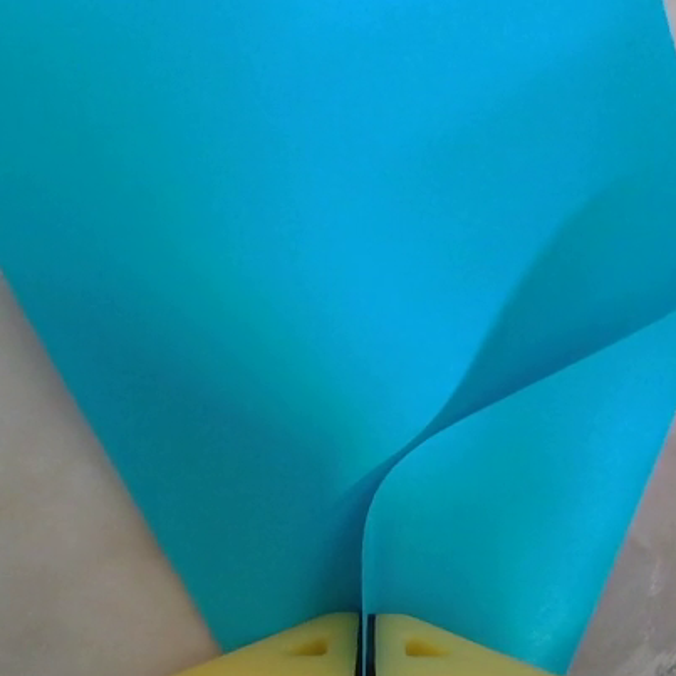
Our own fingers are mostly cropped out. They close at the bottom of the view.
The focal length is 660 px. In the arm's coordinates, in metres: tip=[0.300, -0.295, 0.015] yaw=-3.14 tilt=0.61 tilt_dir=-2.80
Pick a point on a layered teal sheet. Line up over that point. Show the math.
Layered teal sheet: pixel (366, 269)
Spot straight below the gripper: (361, 640)
Gap right in the picture ≈ -0.001 m
Gap up in the picture ≈ 0.052 m
Picture right, in the arm's axes = (cos(yaw), sin(yaw)) = (cos(-3.14), sin(-3.14)) = (-1.000, -0.002)
Picture up, in the arm's axes = (-sin(yaw), cos(yaw)) = (0.002, -1.000)
Move = gap right × picture right + gap up × picture up = -0.001 × (-1.000, -0.002) + 0.052 × (0.002, -1.000) = (0.001, -0.052) m
Target = tip + move = (0.300, -0.295) + (0.001, -0.052) = (0.301, -0.347) m
Length of the move = √(0.001² + (-0.052)²) = 0.052 m
Lined up before the move (within 0.02 m)? 0.052 ≥ 0.02, so no
